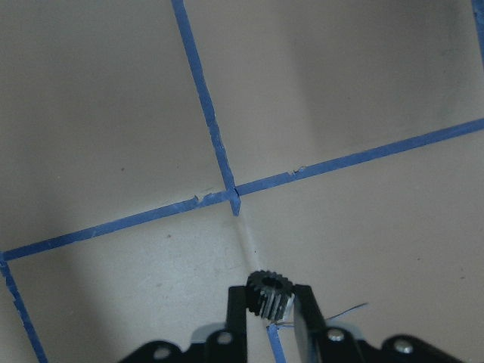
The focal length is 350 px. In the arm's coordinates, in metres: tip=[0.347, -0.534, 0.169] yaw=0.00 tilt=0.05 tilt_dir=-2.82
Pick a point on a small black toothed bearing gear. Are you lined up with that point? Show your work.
Small black toothed bearing gear: pixel (268, 289)
Where the gripper would land: (270, 310)
Gap right in the picture: about -0.001 m
Gap up in the picture: about 0.013 m
Picture right, in the arm's axes = (cos(yaw), sin(yaw)) = (cos(0.00), sin(0.00)) = (1.000, 0.000)
Picture up, in the arm's axes = (-sin(yaw), cos(yaw)) = (0.000, 1.000)
Move = gap right * picture right + gap up * picture up = -0.001 * (1.000, 0.000) + 0.013 * (0.000, 1.000) = (-0.001, 0.013) m
Target = tip + move = (0.347, -0.534) + (-0.001, 0.013) = (0.346, -0.521) m
Distance to move = sqrt((-0.001)^2 + 0.013^2) = 0.013 m
Lined up (within 0.02 m)? 0.013 < 0.02, so yes
